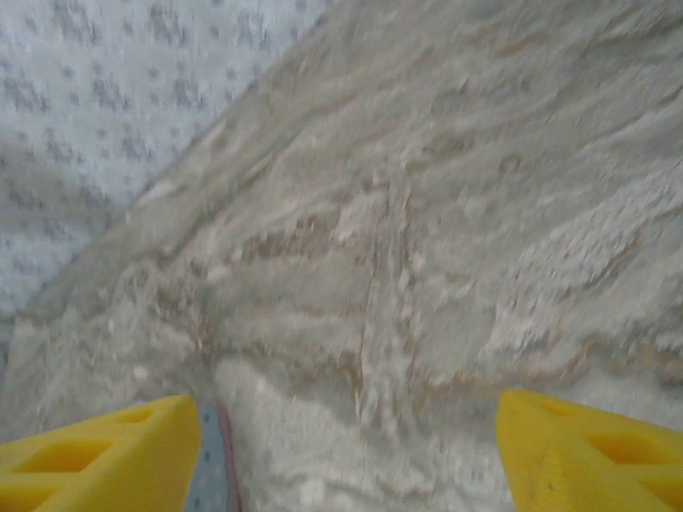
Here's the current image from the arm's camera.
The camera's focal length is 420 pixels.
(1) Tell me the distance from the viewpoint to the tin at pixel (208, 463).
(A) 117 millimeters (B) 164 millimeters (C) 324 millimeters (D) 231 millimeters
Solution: C
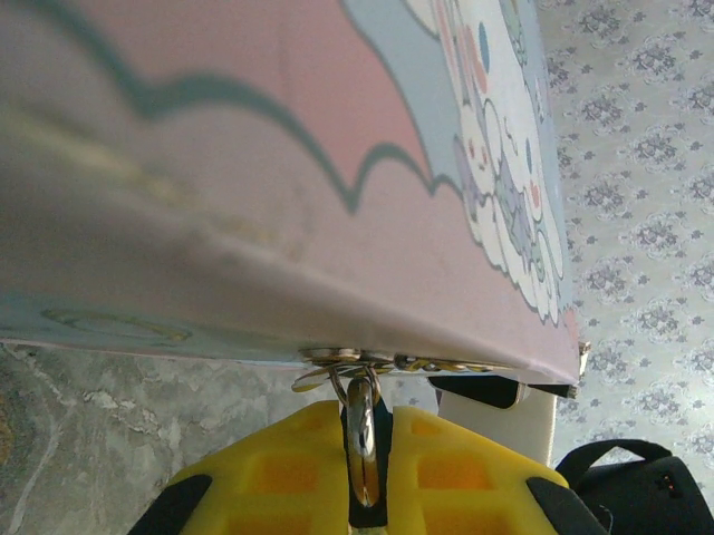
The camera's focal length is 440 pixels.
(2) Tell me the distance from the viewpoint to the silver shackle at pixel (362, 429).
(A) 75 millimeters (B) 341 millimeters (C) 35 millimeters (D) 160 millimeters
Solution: A
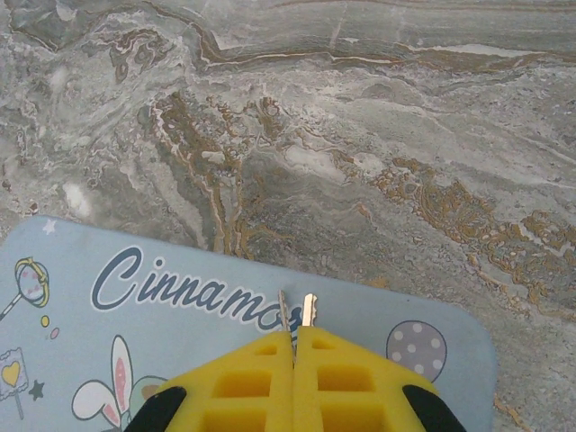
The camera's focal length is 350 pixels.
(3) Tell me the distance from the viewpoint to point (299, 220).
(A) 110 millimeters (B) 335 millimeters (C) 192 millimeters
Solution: C
